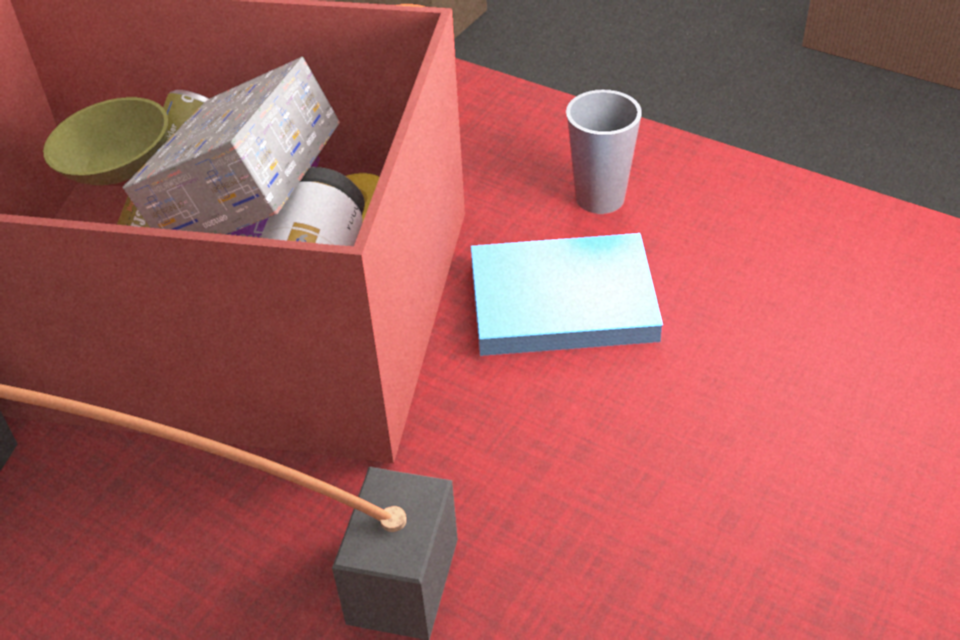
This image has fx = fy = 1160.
From the camera, how far is the bowl at (107,141)? [inches] Digits only. Answer: 38.0
the camera and the box at (564,295) more than 61 inches apart? Answer: no
Distance between the bowl at (107,141) and pixel (562,240) please
[inches] Digits only. Answer: 15.8
how far away is the cup at (602,150) from the camera in this shot
[inches] Digits only. Answer: 40.7
